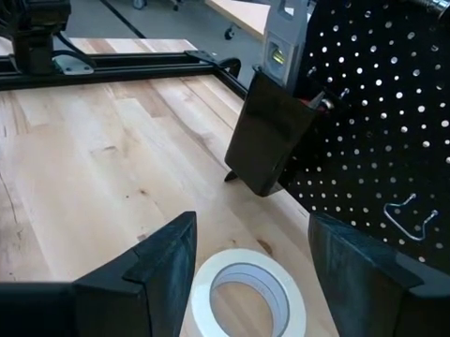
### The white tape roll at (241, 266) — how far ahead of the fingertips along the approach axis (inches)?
Roughly 6.6 inches.

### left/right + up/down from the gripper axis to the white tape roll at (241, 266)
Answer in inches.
The gripper should go 0.2 inches right and 6.0 inches down.

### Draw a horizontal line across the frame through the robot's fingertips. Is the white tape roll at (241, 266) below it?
Yes.

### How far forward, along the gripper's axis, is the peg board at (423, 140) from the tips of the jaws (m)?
Estimated 0.201 metres.

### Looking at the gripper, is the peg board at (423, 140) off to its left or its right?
Right.

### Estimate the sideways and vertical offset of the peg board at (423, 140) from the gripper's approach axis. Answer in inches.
The alignment correction needed for the peg board at (423, 140) in gripper coordinates is 7.5 inches right and 1.0 inches down.

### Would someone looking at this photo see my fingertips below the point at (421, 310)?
No.

